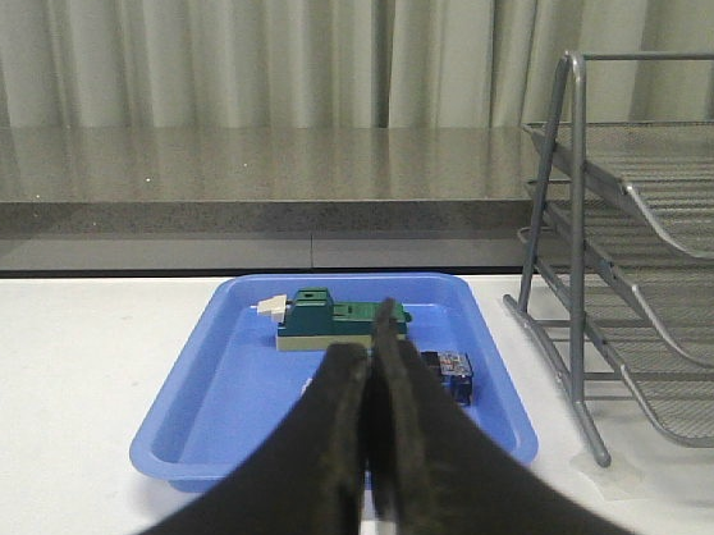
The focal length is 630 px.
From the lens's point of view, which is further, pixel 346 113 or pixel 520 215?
pixel 346 113

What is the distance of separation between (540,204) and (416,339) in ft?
0.57

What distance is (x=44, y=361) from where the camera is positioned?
58.3cm

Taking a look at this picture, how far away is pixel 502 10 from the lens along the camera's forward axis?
3.948 ft

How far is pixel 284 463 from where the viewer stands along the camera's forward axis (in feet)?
0.26

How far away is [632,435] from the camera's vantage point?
46.7cm

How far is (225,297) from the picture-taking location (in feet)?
2.08

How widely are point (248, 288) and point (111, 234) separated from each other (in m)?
0.20

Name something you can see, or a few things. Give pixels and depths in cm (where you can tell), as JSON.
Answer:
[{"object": "tray", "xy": [241, 394], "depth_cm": 51.5}, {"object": "rack", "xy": [676, 278]}, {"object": "button", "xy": [452, 373], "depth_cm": 48.9}]

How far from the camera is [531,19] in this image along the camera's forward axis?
119.8 centimetres

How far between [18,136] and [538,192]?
102.5 centimetres

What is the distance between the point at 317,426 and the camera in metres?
0.09

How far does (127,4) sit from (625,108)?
1.01 meters

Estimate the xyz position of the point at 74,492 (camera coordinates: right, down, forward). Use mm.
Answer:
(-183, 145, 422)

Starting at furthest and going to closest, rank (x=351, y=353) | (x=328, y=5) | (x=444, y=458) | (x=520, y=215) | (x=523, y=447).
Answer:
1. (x=328, y=5)
2. (x=520, y=215)
3. (x=523, y=447)
4. (x=351, y=353)
5. (x=444, y=458)

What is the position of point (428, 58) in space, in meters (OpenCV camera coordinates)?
(0.143, -0.421, 1.243)

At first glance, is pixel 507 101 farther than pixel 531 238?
Yes

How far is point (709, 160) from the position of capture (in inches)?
25.50
